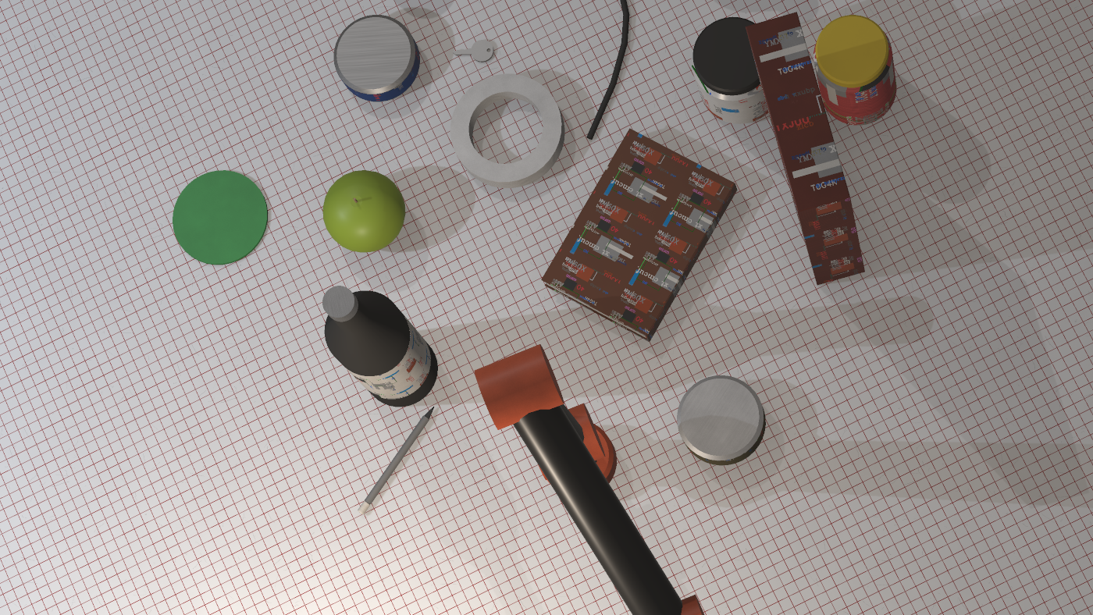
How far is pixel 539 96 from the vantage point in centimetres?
318.2

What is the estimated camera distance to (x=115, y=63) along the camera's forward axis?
3.283 metres

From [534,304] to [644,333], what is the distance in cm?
12.3

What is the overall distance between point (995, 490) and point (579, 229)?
1.594ft

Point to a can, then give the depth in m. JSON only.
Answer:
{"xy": [376, 58], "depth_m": 3.205}

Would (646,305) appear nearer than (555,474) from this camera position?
No

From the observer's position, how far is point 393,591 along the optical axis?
3.112 meters

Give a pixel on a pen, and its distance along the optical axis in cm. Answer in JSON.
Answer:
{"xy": [395, 462], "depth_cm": 313.4}

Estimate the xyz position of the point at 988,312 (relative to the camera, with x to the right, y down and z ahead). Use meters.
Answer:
(0.434, 0.005, 3.089)

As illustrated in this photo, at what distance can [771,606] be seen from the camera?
10.020 feet

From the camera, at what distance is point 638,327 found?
3111mm

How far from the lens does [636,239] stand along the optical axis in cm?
313.1

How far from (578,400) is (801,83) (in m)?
0.440

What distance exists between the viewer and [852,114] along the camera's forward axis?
122.38 inches

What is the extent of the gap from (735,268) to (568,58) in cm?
28.3

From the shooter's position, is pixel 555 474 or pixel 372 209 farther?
pixel 372 209

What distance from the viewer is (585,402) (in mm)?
3127

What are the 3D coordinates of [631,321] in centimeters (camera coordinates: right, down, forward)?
(8.5, 1.4, 311.3)

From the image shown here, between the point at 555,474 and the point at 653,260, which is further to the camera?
the point at 653,260
